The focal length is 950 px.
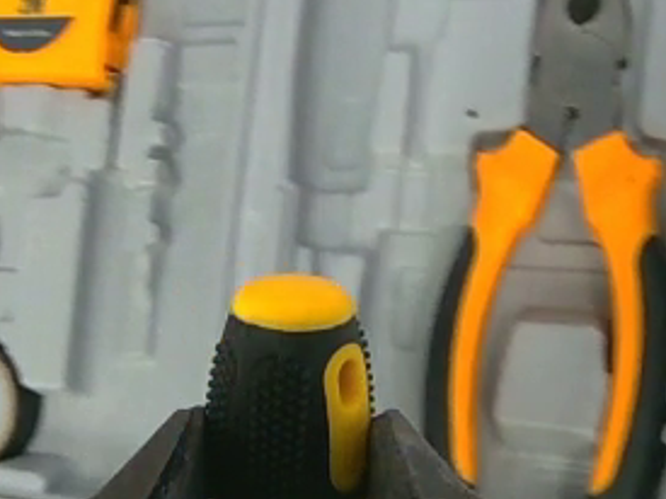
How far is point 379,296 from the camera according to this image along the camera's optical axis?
265 millimetres

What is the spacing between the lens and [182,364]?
28.9cm

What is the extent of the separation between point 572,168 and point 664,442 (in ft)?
0.237

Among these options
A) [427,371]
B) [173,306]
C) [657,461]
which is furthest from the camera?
[173,306]

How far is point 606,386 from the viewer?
0.233 m

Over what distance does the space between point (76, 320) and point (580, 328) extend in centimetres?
15.2

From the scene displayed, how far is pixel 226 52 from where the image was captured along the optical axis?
300mm

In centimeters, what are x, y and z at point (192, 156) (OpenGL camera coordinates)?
(-4.4, 2.9, -29.8)

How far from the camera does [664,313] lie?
0.749ft

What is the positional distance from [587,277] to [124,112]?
14.8 cm

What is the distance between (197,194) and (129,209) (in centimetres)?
2.2

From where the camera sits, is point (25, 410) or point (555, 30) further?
point (25, 410)

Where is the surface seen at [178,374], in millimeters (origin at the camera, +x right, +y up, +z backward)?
(-48, -39, -290)

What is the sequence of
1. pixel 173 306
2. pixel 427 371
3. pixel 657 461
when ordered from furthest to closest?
pixel 173 306 > pixel 427 371 > pixel 657 461

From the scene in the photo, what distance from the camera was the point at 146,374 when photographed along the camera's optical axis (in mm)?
293

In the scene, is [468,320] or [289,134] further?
[289,134]

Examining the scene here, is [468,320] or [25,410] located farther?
[25,410]

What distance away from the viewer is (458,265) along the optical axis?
0.811ft

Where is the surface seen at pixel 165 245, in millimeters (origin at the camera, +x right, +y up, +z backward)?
(-52, 1, -296)

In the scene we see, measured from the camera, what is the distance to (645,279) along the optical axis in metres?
0.230

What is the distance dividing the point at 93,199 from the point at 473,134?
12.2 cm

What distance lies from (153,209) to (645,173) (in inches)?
5.66

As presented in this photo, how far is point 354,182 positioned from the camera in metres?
0.274
